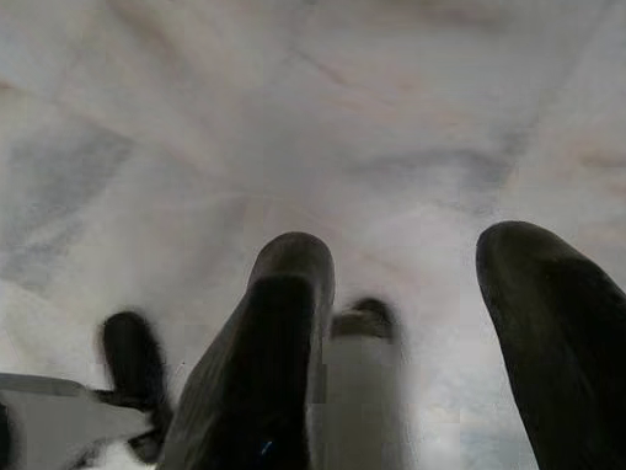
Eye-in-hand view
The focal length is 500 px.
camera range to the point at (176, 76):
0.665 metres.
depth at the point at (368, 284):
0.621 metres.
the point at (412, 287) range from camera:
0.613 metres.
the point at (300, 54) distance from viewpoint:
0.641 metres.
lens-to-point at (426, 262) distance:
0.612 metres.
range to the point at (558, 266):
0.074 metres.
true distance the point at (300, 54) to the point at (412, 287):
0.333 metres.
